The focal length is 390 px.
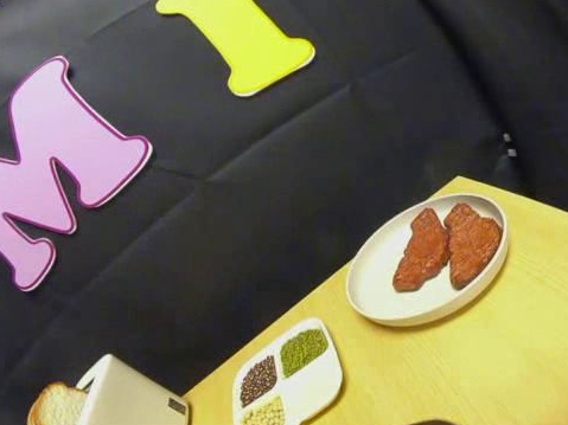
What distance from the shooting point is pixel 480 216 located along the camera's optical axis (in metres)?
0.387

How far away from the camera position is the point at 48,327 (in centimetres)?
57.5

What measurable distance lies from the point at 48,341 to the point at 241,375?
0.413m

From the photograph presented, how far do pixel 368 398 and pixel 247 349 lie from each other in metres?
0.258

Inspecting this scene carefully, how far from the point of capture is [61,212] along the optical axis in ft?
1.842

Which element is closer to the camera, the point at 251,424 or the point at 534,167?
the point at 251,424

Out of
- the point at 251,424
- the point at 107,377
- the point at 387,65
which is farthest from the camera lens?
the point at 387,65

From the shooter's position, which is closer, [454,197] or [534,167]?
[454,197]

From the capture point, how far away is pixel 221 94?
1.938 ft

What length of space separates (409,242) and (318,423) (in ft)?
0.851

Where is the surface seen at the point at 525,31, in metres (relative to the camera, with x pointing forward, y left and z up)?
(0.496, -0.386, 0.396)

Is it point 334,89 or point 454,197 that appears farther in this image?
point 334,89

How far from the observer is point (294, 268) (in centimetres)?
65.1

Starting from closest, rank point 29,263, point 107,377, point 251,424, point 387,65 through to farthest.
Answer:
point 251,424
point 107,377
point 29,263
point 387,65

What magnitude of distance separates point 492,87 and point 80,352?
0.973 m

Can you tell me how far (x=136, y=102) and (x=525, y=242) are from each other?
0.588 m

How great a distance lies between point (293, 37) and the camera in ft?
1.962

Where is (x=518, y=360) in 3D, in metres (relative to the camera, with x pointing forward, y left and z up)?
(0.227, -0.177, -0.122)

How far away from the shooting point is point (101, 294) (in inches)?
23.30

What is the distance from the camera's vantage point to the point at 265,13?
0.583 m

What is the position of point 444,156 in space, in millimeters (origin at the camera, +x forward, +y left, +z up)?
(678, -297, 132)

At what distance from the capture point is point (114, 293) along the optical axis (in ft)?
1.957

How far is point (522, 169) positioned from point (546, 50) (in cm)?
32.9
